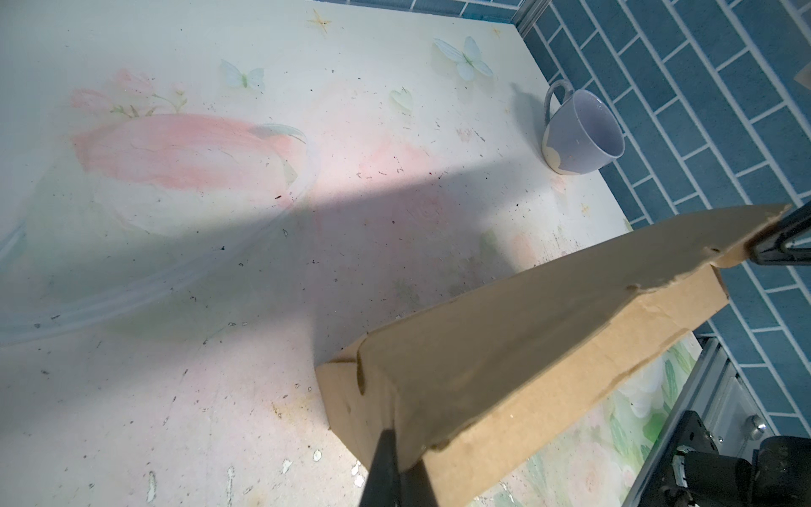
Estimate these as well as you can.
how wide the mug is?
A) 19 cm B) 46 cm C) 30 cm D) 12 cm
D
